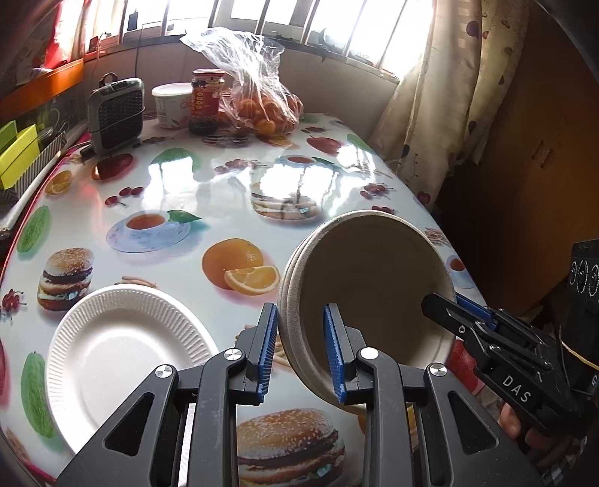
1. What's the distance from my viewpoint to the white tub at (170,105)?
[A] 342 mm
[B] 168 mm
A
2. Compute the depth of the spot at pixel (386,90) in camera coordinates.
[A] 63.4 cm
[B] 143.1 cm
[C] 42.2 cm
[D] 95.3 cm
A
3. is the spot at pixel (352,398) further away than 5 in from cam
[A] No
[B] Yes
A
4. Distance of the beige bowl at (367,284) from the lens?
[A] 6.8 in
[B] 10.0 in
A
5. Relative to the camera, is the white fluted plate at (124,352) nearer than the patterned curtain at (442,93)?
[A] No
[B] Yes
B
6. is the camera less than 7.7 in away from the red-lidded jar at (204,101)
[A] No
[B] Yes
A
